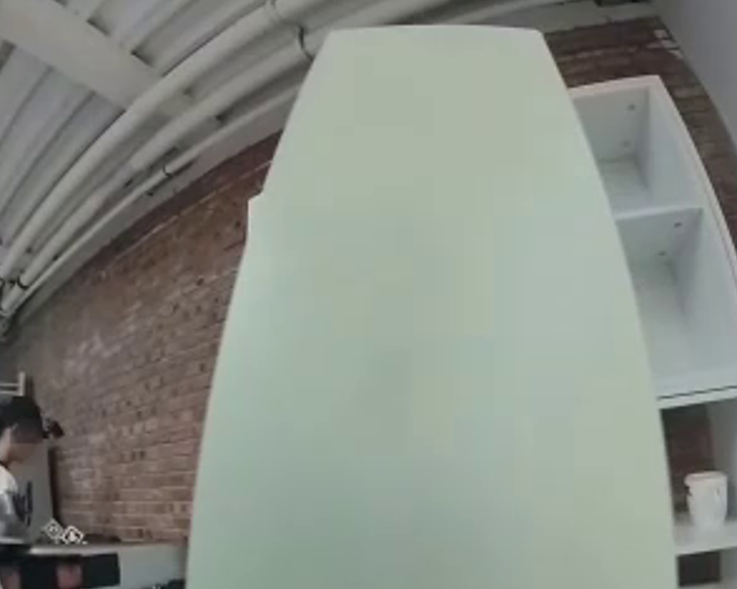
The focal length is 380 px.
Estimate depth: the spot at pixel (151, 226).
75.2 inches
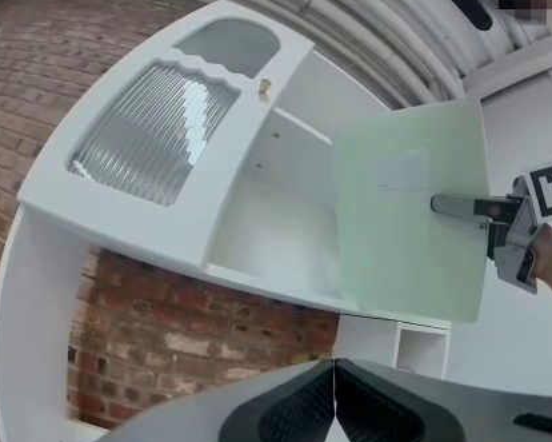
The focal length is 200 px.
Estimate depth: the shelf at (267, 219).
23.2 inches
